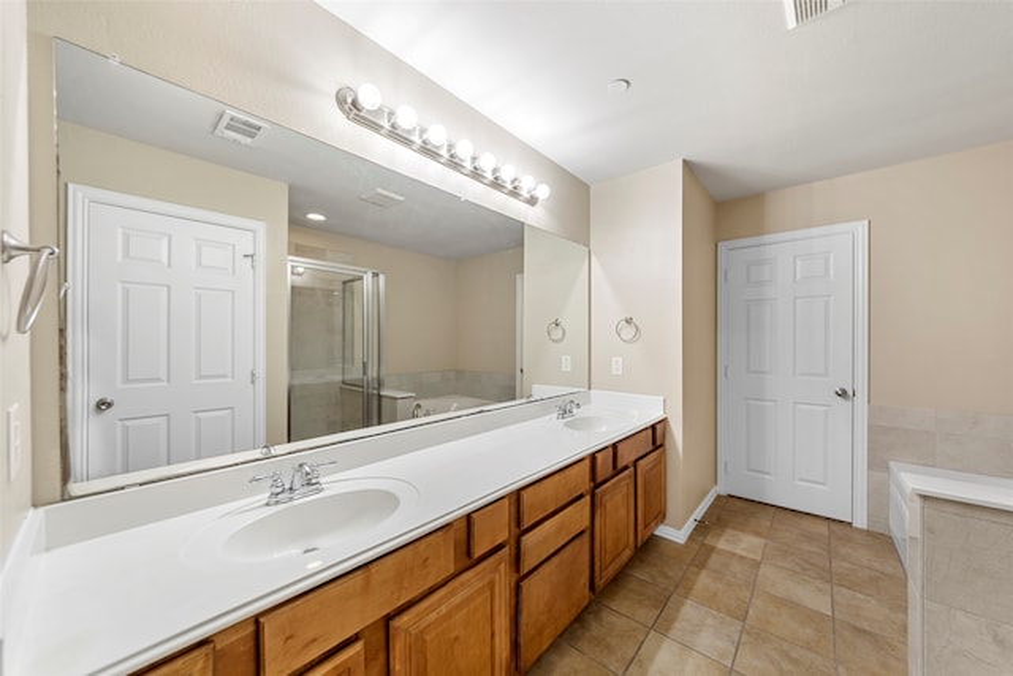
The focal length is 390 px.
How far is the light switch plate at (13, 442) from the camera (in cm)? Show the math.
Edges: (14, 403), (13, 482)
True span ≈ 14.1 cm
Apparent span = √((14 - 13)² + (482 - 403)²) = 79 px
Distance from the camera = focal length · true span / apparent span = 390 · 14.1 / 79 = 69.6 cm
